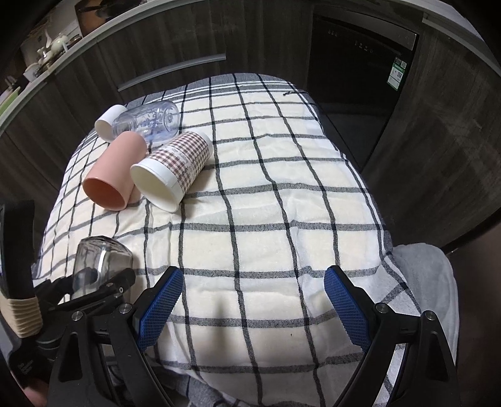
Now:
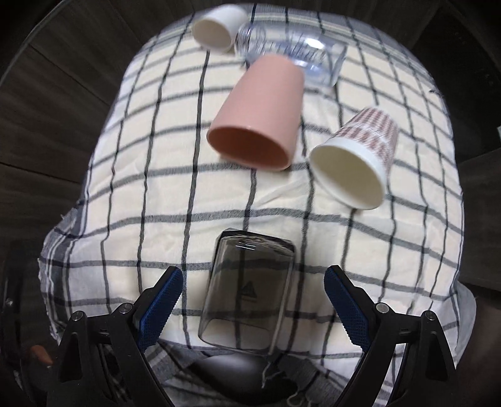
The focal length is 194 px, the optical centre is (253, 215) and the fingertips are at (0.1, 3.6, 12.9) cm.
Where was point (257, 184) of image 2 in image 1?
[120, 219]
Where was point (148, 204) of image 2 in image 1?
[69, 248]
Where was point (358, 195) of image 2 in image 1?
[168, 200]
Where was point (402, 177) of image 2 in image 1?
[237, 172]
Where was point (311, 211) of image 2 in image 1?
[148, 226]
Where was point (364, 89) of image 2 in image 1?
[206, 125]
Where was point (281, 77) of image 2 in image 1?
[121, 144]
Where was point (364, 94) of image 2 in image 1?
[204, 129]
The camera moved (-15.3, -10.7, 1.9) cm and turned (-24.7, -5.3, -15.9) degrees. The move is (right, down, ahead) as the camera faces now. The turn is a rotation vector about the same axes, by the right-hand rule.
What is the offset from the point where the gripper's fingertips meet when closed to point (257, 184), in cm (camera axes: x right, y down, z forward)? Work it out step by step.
Same point in image 1: (120, 219)
Lens distortion: too large to triangulate
Depth by eye ≈ 19.2 cm
Right of the camera = (x - centre x) · depth / focal length = (257 - 253) · 19.2 / 194 = 0.4 cm
Down from the camera = (y - centre y) · depth / focal length = (184 - 215) · 19.2 / 194 = -3.1 cm
Offset = (right, down, depth) - fingertips = (0.4, -3.1, 19.2) - (0.1, 3.6, 12.9) = (0.3, -6.7, 6.3) cm
Would the fingertips close on that exact spot? no
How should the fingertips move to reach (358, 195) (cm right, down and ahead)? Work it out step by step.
Same point in image 1: (168, 200)
Lens distortion: too large to triangulate
Depth by eye ≈ 15.9 cm
Right of the camera ≈ 9.6 cm
Down from the camera ≈ -1.8 cm
Offset = (right, down, depth) - fingertips = (9.6, -1.8, 15.9) - (0.1, 3.6, 12.9) = (9.5, -5.4, 3.0) cm
Would the fingertips close on that exact spot? no
